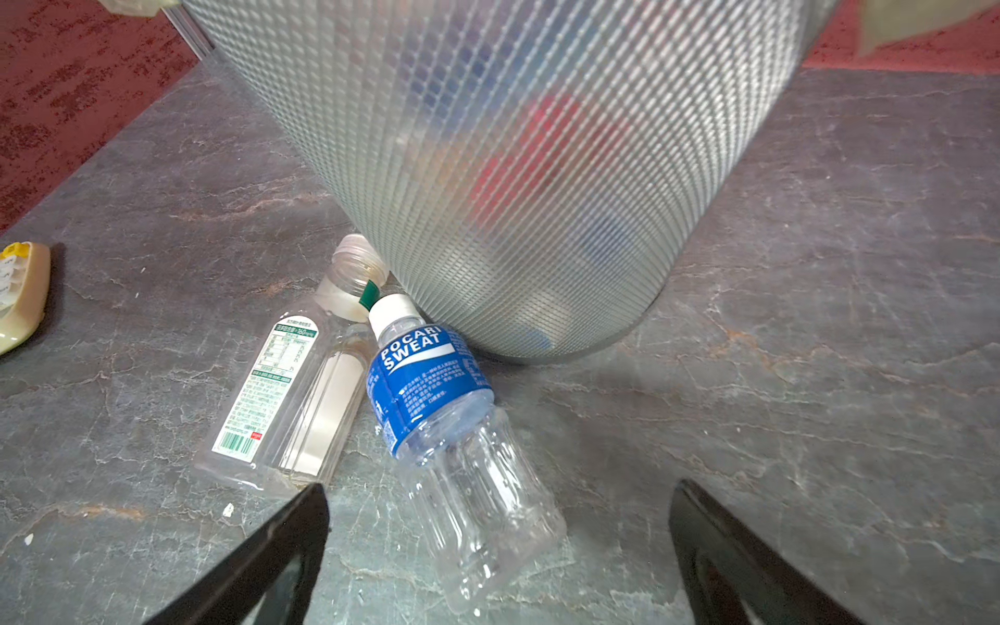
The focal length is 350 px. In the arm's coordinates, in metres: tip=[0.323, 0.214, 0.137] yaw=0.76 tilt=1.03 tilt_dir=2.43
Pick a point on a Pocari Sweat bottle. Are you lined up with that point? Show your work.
Pocari Sweat bottle: at (433, 389)
Going straight down, the gripper lands at: (526, 521)
Gap right in the picture ≈ -0.039 m
Gap up in the picture ≈ 0.053 m
Picture right, in the arm's axes = (cos(yaw), sin(yaw)) = (cos(0.76), sin(0.76)) = (0.725, 0.689)
Picture up, in the arm's axes = (-sin(yaw), cos(yaw)) = (-0.689, 0.725)
Move = gap right · picture right + gap up · picture up = -0.039 · (0.725, 0.689) + 0.053 · (-0.689, 0.725) = (-0.065, 0.012) m
Goal = tip + move = (0.323, 0.214) + (-0.065, 0.012) = (0.258, 0.226) m
Length of the move = √((-0.065)² + 0.012²) = 0.066 m
Lined up (within 0.02 m)? 0.066 ≥ 0.02, so no
